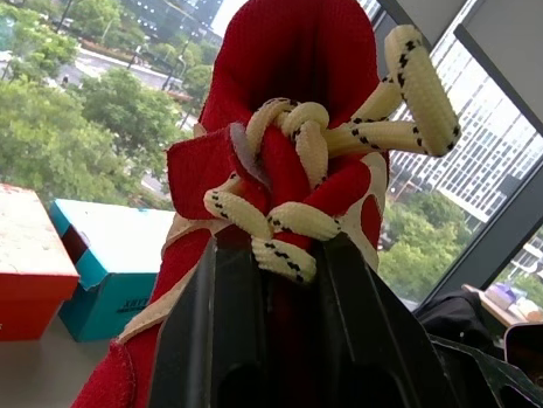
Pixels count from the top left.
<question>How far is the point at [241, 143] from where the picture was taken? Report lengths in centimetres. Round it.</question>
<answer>I'd say 10 cm.</answer>
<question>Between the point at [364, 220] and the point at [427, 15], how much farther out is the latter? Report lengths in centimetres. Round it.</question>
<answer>110 cm.</answer>
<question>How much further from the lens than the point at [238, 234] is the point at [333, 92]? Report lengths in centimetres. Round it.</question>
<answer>The point at [333, 92] is farther by 3 cm.</answer>
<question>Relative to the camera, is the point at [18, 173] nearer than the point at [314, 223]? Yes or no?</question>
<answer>no</answer>
